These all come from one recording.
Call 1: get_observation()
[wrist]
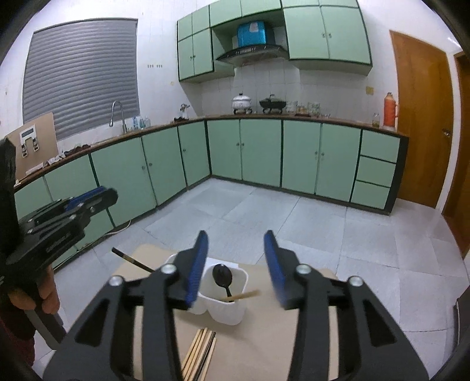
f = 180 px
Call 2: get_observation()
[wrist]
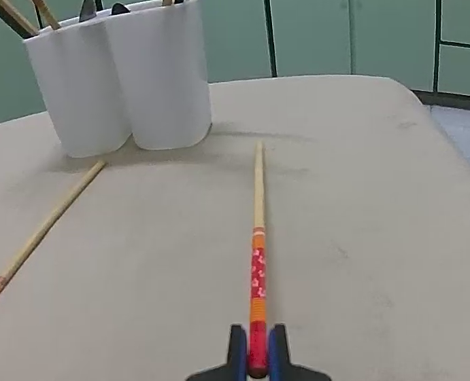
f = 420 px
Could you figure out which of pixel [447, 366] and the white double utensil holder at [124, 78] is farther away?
The white double utensil holder at [124, 78] sits farther back.
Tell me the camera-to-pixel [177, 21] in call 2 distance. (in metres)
Around 0.29 m.
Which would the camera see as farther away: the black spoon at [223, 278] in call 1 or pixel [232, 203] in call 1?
It would be pixel [232, 203] in call 1.
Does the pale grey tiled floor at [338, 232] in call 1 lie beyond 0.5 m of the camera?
Yes
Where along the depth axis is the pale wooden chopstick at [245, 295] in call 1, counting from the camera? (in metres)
Looks like 0.19 m.
